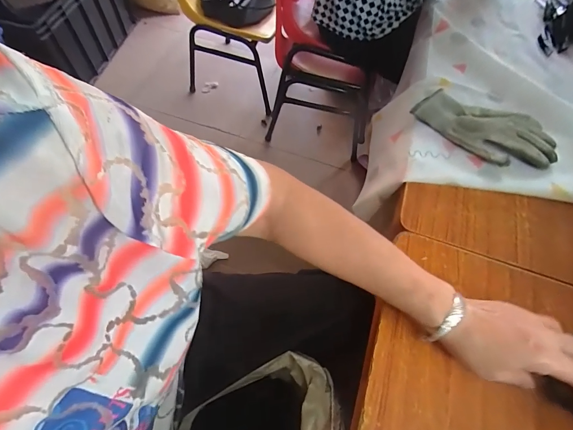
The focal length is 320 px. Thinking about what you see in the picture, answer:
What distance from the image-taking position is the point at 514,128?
1.604ft

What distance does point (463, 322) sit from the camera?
316 millimetres

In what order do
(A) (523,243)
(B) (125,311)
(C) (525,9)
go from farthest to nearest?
(C) (525,9) → (A) (523,243) → (B) (125,311)

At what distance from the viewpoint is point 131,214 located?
0.664 feet

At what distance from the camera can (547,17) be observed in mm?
672

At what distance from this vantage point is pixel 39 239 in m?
0.160

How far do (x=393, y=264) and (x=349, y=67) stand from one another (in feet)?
2.481

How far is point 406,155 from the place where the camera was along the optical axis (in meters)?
0.491

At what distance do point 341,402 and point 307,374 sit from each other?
0.210ft

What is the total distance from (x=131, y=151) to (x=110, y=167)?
0.059 feet

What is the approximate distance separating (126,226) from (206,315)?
0.281 metres

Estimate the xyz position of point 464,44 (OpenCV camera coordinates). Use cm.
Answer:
(33.7, -32.2, 59.0)

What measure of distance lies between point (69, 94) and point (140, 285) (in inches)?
5.75

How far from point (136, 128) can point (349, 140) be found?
1026 mm

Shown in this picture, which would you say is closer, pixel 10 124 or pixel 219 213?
pixel 10 124

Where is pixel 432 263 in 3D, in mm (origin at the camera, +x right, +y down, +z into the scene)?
(189, 63, 409)

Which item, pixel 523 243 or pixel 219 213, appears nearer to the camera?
pixel 219 213

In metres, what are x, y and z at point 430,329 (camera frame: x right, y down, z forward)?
(0.147, 0.117, 0.324)

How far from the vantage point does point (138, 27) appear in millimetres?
1431

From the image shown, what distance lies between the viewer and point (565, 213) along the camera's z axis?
0.457 m

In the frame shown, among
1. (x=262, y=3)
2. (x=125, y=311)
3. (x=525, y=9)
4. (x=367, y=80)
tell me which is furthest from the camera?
(x=262, y=3)

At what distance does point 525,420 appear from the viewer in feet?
1.079

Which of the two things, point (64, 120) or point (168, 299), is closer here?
point (64, 120)
